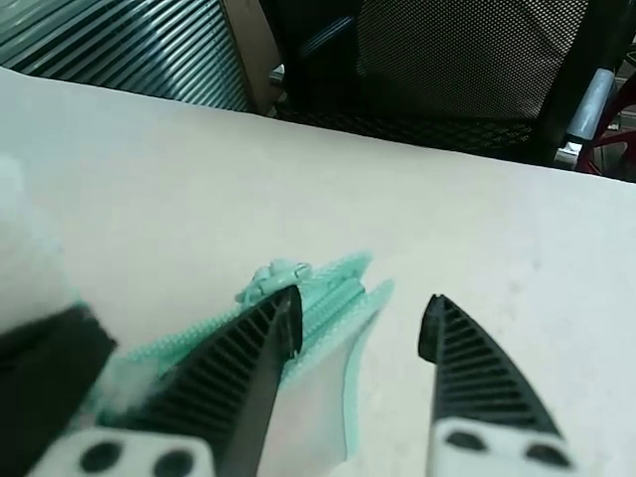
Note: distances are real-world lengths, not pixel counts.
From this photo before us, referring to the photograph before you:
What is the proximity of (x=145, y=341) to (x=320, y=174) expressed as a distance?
0.553 ft

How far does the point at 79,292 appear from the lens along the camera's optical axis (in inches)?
11.80

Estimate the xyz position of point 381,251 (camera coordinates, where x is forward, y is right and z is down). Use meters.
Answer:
(0.310, 0.036, 0.009)

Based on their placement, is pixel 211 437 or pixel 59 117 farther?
pixel 59 117

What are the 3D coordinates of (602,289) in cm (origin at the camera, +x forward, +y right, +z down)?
(29.5, 18.0, 3.3)

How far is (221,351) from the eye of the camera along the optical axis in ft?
0.336

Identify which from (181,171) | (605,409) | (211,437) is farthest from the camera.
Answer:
(181,171)

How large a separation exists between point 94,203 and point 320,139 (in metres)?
0.176

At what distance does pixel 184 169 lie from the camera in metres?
0.346

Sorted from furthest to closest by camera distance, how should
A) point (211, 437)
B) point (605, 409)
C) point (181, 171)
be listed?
point (181, 171) > point (605, 409) > point (211, 437)

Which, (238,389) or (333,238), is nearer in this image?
(238,389)

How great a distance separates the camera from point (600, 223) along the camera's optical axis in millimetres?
319

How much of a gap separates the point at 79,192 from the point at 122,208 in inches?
1.51

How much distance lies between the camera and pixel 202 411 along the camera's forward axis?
0.283 ft

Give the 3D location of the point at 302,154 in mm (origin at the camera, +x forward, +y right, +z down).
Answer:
(352, -20, -66)

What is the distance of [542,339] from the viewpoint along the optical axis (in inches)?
11.02

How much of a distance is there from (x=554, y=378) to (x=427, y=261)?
0.102 metres

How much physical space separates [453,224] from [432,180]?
4.0cm

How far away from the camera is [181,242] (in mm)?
316

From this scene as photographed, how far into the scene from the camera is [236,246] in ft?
1.031

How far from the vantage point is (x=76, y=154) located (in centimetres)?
35.4

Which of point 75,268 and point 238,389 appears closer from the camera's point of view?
point 238,389

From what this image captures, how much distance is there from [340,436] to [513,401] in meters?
0.188
